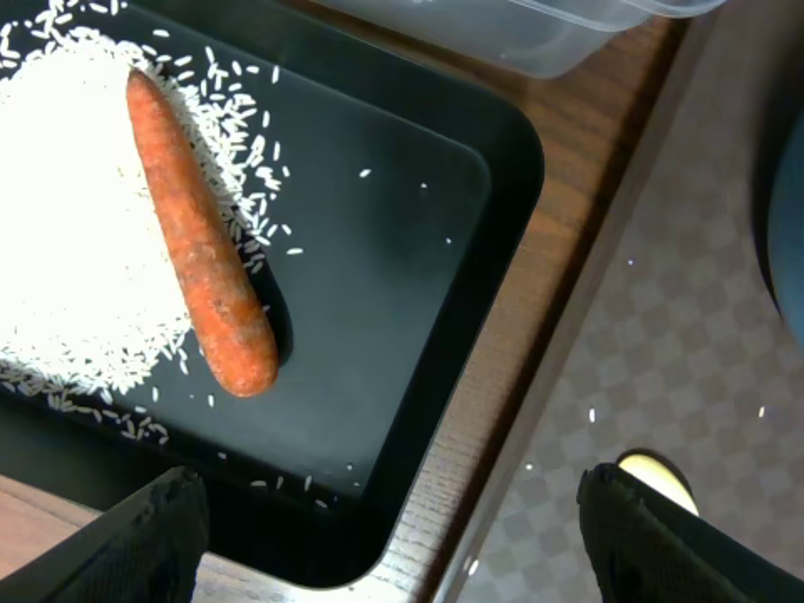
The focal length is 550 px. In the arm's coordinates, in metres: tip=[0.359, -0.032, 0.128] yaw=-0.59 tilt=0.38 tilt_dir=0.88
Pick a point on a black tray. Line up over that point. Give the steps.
Black tray: pixel (379, 300)
Going straight down, the gripper lands at: (373, 359)
Error right in the picture ≈ 0.003 m
Error up in the picture ≈ 0.025 m
Picture right, in the arm's axes = (cos(yaw), sin(yaw)) = (cos(-0.59), sin(-0.59)) = (0.831, -0.556)
Picture up, in the arm's axes = (-sin(yaw), cos(yaw)) = (0.556, 0.831)
Move = error right × picture right + error up × picture up = 0.003 × (0.831, -0.556) + 0.025 × (0.556, 0.831) = (0.016, 0.019) m
Target = tip + move = (0.359, -0.032) + (0.016, 0.019) = (0.375, -0.013) m
Length of the move = √(0.016² + 0.019²) = 0.025 m
Already lined up (within 0.02 m)? 0.025 ≥ 0.02, so no
